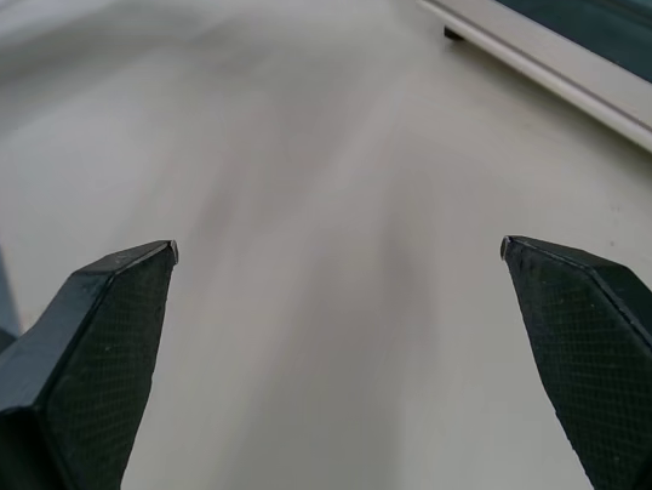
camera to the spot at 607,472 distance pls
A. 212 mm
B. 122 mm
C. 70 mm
C
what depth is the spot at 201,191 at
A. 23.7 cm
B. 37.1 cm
A
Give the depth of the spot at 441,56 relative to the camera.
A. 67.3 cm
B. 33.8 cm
B
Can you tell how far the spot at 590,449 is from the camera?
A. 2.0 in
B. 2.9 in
B
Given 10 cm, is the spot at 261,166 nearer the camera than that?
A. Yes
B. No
B
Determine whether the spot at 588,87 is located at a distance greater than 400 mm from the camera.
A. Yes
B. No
B
